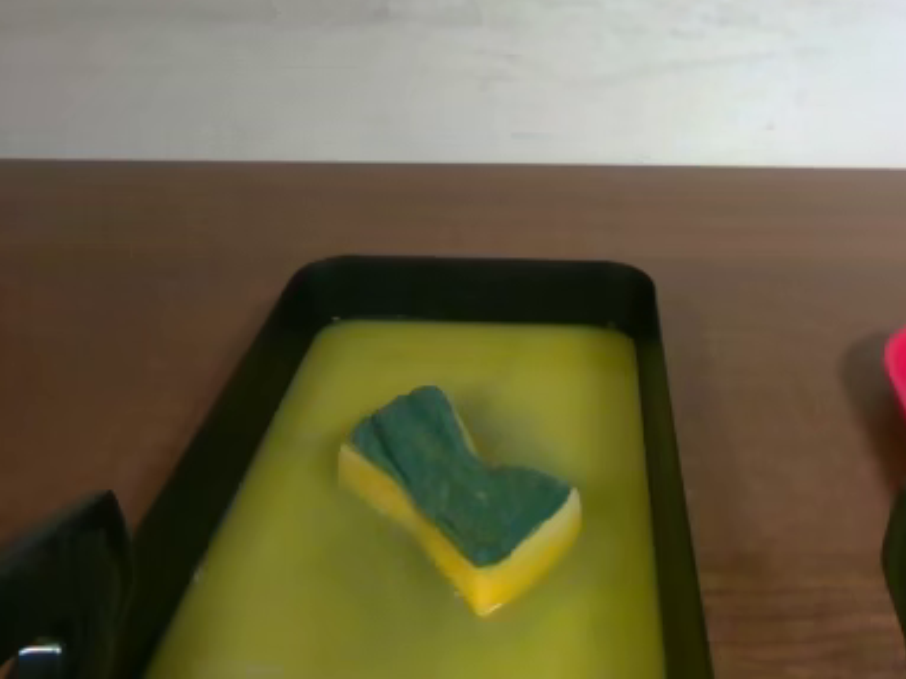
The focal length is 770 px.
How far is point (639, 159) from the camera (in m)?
0.624
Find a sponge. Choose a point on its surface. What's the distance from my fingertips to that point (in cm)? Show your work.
Where the fingertips would meet: at (506, 527), depth ≈ 9.5 cm
Sponge: at (488, 514), depth ≈ 27.7 cm
Ahead = object depth − fingertip depth = 27.7 − 9.5 = 18.2 cm
Right of the fingertips ≈ -0.8 cm
Down from the fingertips ≈ 6.0 cm
Distance = √(ahead² + right² + down²) = √(18.2² + (-0.8)² + 6.0²) = 19.2 cm
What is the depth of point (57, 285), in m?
0.482
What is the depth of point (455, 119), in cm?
62.0
